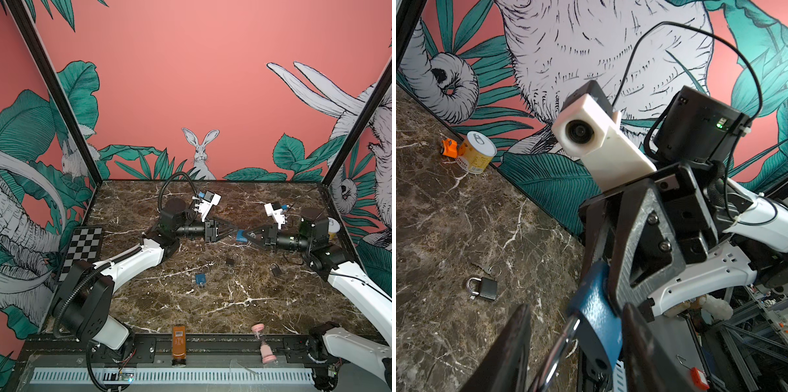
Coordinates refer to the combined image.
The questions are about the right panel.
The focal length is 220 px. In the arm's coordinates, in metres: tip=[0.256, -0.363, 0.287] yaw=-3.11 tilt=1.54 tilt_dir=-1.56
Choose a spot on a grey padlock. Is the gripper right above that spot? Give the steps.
Grey padlock: pixel (485, 288)
Spot straight below the gripper: (559, 325)
Gap right in the picture ≈ 0.031 m, after correcting for the viewing angle (in raw pixels, the point is left of the landing spot)
Gap up in the picture ≈ 0.187 m
Picture right, in the arm's axes = (cos(yaw), sin(yaw)) = (cos(-3.11), sin(-3.11)) = (-1.000, -0.032)
Picture up, in the arm's axes = (-sin(yaw), cos(yaw)) = (0.032, -1.000)
Move = gap right × picture right + gap up × picture up = 0.031 × (-1.000, -0.032) + 0.187 × (0.032, -1.000) = (-0.025, -0.188) m
New position = tip + move = (0.256, -0.363) + (-0.025, -0.188) = (0.231, -0.551) m
Distance to move = √((-0.025)² + (-0.188)²) = 0.190 m
Lined up (within 0.02 m)? 0.190 ≥ 0.02, so no
